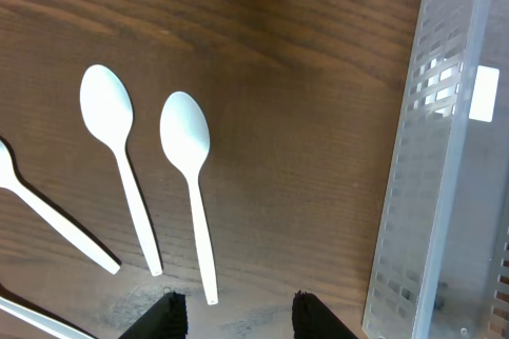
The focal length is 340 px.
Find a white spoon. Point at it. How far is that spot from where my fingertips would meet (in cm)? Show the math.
Where the fingertips would meet: at (231, 311), depth: about 9.5 cm
White spoon: at (184, 133), depth: about 27.0 cm
Forward = object depth - fingertip depth = 27.0 - 9.5 = 17.5 cm
Right of the fingertips: about -3.9 cm
Down from the fingertips: about -7.9 cm
Straight-line distance = sqrt(forward^2 + right^2 + down^2) = sqrt(17.5^2 + (-3.9)^2 + (-7.9)^2) = 19.6 cm
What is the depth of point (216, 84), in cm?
27.3
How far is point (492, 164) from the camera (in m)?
0.293
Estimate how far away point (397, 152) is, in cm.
27.5
